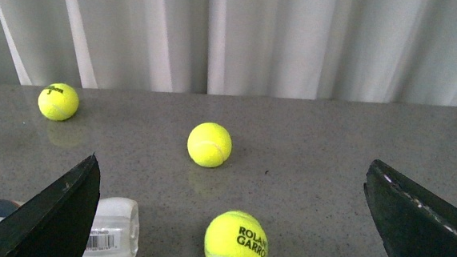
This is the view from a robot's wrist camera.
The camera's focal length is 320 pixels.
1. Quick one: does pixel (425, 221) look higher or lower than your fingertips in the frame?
lower
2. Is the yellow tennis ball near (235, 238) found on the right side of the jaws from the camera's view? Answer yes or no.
yes
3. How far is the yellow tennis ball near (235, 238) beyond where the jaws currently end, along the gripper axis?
roughly 12.8 centimeters
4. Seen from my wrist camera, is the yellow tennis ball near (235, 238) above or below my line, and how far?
21.4 centimeters down
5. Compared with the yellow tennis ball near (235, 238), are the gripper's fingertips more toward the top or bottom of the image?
top
